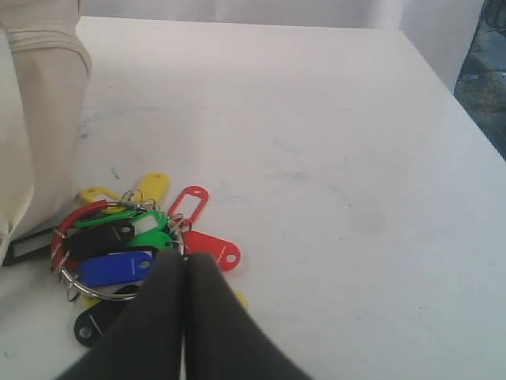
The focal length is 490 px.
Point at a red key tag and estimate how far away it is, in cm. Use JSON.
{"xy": [225, 251], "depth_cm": 34.5}
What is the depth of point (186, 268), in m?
0.105
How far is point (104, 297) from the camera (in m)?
0.310
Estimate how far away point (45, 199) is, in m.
0.331
